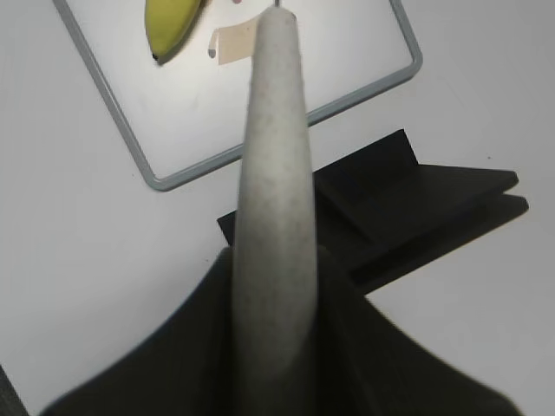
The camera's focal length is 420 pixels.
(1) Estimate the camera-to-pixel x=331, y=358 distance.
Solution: 3.1 inches
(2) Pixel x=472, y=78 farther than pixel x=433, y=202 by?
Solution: 3.7 inches
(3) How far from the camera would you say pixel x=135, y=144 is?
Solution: 11.7 inches
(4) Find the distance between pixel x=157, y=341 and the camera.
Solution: 2.9 inches
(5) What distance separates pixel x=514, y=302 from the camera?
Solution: 13.6 inches
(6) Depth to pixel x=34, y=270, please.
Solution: 12.0 inches
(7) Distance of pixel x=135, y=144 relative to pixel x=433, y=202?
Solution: 7.8 inches
